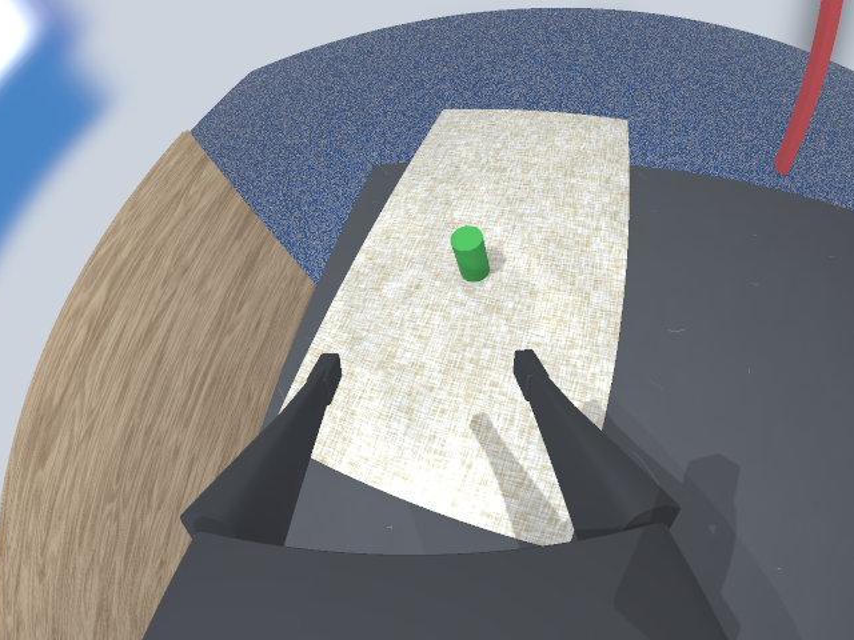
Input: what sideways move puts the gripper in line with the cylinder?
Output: 1.5 in right, more or less.
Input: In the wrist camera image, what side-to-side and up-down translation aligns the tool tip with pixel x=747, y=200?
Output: 15.2 in right and 4.1 in up.
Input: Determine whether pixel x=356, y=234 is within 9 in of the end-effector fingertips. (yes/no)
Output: no
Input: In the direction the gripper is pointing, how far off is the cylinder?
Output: About 6.5 in, forward only.
